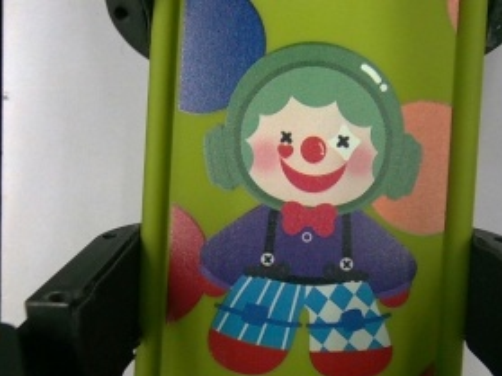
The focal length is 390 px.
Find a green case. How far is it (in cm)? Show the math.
Pixel: (310, 150)
Opposite edges: (145, 207), (470, 222)
Apparent size = √((470 − 145)² + (222 − 207)²) = 325 px
True size ≈ 6.4 cm
Depth = focal length × true size / apparent size = 390 × 6.4 / 325 = 7.7 cm
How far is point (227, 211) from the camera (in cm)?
7.7
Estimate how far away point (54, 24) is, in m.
0.180
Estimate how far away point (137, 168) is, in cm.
17.8
